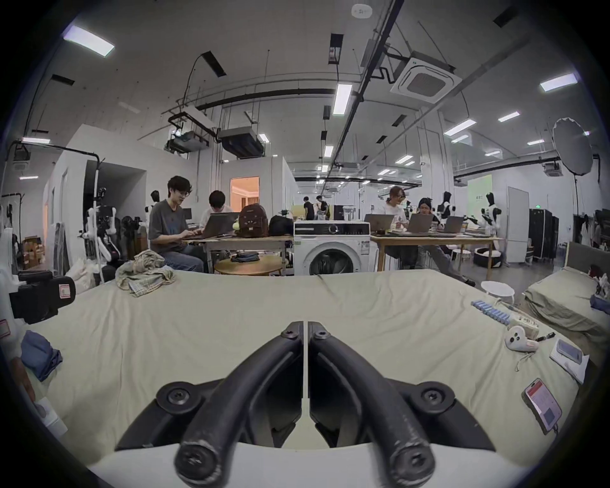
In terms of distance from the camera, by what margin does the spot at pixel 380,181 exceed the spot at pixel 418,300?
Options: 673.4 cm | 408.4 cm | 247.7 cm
673.4 cm
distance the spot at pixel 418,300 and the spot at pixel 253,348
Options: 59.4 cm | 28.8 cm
59.4 cm
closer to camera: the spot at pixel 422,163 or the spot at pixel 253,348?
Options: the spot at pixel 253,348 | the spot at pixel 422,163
the spot at pixel 253,348
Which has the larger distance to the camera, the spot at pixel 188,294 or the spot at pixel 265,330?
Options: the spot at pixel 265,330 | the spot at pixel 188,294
the spot at pixel 188,294
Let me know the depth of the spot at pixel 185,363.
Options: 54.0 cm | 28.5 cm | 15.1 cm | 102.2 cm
28.5 cm
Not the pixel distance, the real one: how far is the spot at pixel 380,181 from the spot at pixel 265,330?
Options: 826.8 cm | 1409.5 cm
826.8 cm
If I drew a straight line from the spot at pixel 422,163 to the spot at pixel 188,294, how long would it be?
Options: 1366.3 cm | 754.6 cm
754.6 cm
